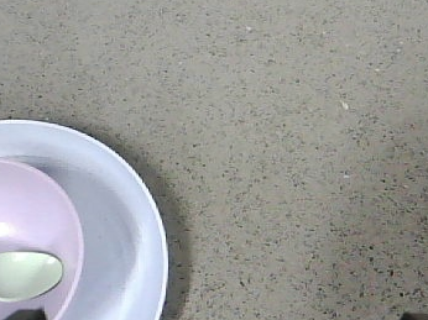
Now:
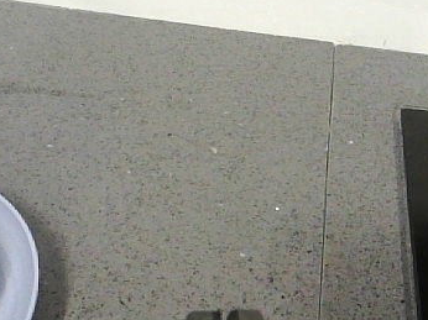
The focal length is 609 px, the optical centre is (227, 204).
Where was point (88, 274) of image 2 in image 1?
[211, 249]
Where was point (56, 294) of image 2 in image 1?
[181, 268]
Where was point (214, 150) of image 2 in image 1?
[345, 104]
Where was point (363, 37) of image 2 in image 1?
out of view
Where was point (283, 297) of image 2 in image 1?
[402, 295]
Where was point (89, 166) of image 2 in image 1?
[213, 117]
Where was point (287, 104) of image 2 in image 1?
out of view
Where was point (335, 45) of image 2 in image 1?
out of view
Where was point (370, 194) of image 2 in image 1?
out of view
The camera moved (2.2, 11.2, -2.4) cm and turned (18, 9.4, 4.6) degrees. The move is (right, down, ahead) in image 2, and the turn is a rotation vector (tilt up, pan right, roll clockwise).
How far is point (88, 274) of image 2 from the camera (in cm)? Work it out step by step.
Same point in image 1: (211, 249)
Lens distortion: small
With the camera's turn undone = (211, 249) rotated by (-18, -9.4, -4.6) degrees = (116, 462)
Disparity in y = 462 − 274 = 188 px
Pixels from centre = 462 − 204 = 258 px
Depth = (focal length × move down − pixels from centre × move ahead) ÷ disparity = (609 × 11.2 − 258 × (-2.4)) ÷ 188 = (6820.8 − (-619.2)) ÷ 188 = 7440 ÷ 188 = 39.6 cm
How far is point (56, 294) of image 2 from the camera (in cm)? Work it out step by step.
Same point in image 1: (181, 268)
Lens distortion: small
With the camera's turn undone = (181, 268) rotated by (-18, -9.4, -4.6) degrees = (83, 489)
Disparity in y = 489 − 294 = 195 px
Pixels from centre = 489 − 204 = 285 px
Depth = (focal length × move down − pixels from centre × move ahead) ÷ disparity = (609 × 11.2 − 285 × (-2.4)) ÷ 195 = (6820.8 − (-684)) ÷ 195 = 7504.8 ÷ 195 = 38.5 cm
